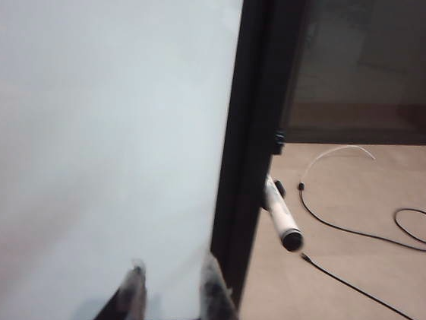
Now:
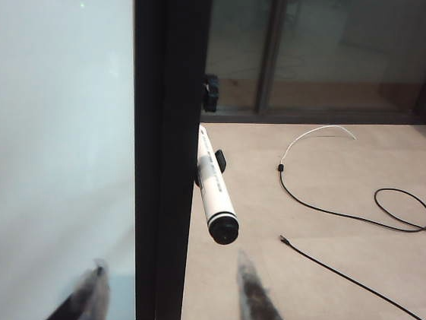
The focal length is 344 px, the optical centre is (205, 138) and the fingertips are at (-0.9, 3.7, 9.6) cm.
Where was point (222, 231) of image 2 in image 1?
[290, 241]
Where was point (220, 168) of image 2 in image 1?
[281, 195]
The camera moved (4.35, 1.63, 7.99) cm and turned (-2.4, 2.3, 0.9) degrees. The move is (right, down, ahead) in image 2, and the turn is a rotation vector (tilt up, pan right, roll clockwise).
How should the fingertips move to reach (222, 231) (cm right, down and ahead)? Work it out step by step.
Same point in image 1: (290, 241)
Lens distortion: small
Without the rotation = (290, 241) rotated by (2.4, -2.3, -0.9) degrees = (276, 223)
Disparity in x = 276 - 222 = 54 px
Pixels from centre = 276 - 205 = 71 px
Depth = (focal length * move right - pixels from centre * move ahead) / disparity = (344 * 4.35 - 71 * 7.99) / 54 = (1496.4 - 567.29) / 54 = 929.11 / 54 = 17.2 cm
Right of the camera = (x - centre x) * depth / focal length = (222 - 205) * 17.2 / 344 = 0.8 cm
Down from the camera = (y - centre y) * depth / focal length = (231 - 138) * 17.2 / 344 = 4.6 cm
From the fingertips = (right, down, depth) - fingertips = (0.8, 4.6, 17.2) - (-0.9, 3.7, 9.6) = (1.7, 0.9, 7.6) cm
Between the fingers? no
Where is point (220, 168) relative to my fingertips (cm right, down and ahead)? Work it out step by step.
Same point in image 1: (281, 195)
Lens distortion: small
Without the rotation = (281, 195) rotated by (2.4, -2.3, -0.9) degrees = (267, 179)
Disparity in x = 267 - 220 = 47 px
Pixels from centre = 267 - 205 = 62 px
Depth = (focal length * move right - pixels from centre * move ahead) / disparity = (344 * 4.35 - 62 * 7.99) / 47 = (1496.4 - 495.38) / 47 = 1001.02 / 47 = 21.3 cm
Right of the camera = (x - centre x) * depth / focal length = (220 - 205) * 21.3 / 344 = 0.9 cm
Down from the camera = (y - centre y) * depth / focal length = (168 - 138) * 21.3 / 344 = 1.9 cm
From the fingertips = (right, down, depth) - fingertips = (0.9, 1.9, 21.3) - (-0.9, 3.7, 9.6) = (1.8, -1.8, 11.7) cm
Between the fingers? no
